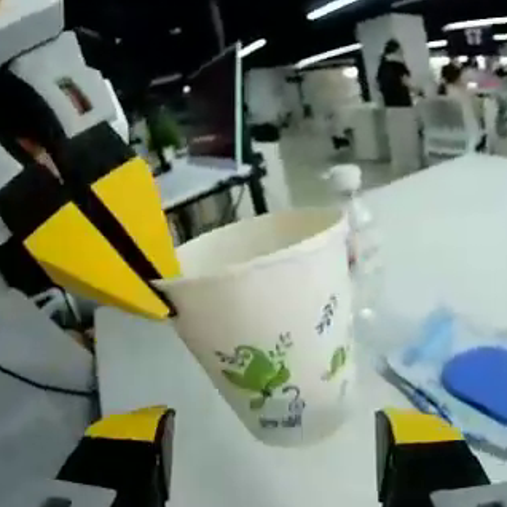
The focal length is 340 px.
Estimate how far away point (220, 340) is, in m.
0.10
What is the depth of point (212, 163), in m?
0.69
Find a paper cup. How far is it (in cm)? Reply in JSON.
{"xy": [275, 327], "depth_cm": 9.2}
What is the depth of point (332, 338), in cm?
10.4
